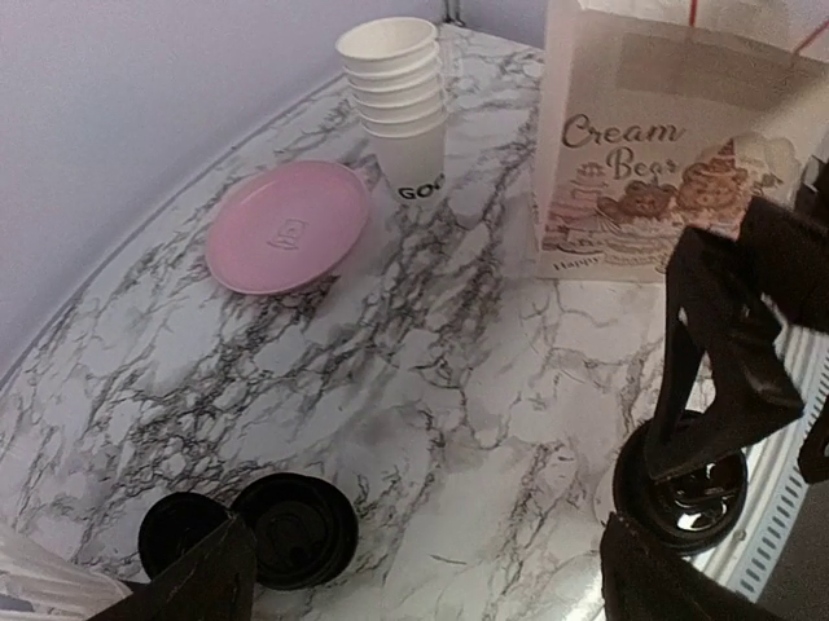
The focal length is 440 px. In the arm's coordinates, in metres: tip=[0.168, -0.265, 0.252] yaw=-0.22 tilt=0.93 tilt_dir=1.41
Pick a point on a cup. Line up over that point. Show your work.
Cup: pixel (407, 32)
Where the gripper would land: (452, 538)
Gap right in the image: about -0.018 m
Gap up in the image: about 0.403 m
Image right, in the arm's axes = (cos(yaw), sin(yaw)) = (cos(-0.22), sin(-0.22)) = (0.976, -0.218)
Image up, in the arm's axes = (-sin(yaw), cos(yaw)) = (0.218, 0.976)
Move = gap right * image right + gap up * image up = -0.018 * (0.976, -0.218) + 0.403 * (0.218, 0.976) = (0.070, 0.397) m
New position = tip + move = (0.168, -0.265) + (0.070, 0.397) = (0.238, 0.132) m
Length of the move = sqrt(0.070^2 + 0.397^2) = 0.403 m
Already lined up (within 0.02 m)? 0.403 >= 0.02, so no
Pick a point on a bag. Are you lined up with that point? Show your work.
Bag: pixel (671, 122)
Where the gripper would land: (452, 538)
Gap right in the image: about 0.156 m
Gap up in the image: about 0.221 m
Image right, in the arm's axes = (cos(yaw), sin(yaw)) = (cos(-0.22), sin(-0.22)) = (0.976, -0.218)
Image up, in the arm's axes = (-sin(yaw), cos(yaw)) = (0.218, 0.976)
Move = gap right * image right + gap up * image up = 0.156 * (0.976, -0.218) + 0.221 * (0.218, 0.976) = (0.200, 0.182) m
New position = tip + move = (0.168, -0.265) + (0.200, 0.182) = (0.368, -0.083) m
Length of the move = sqrt(0.200^2 + 0.182^2) = 0.270 m
Lined up (within 0.02 m)? 0.270 >= 0.02, so no
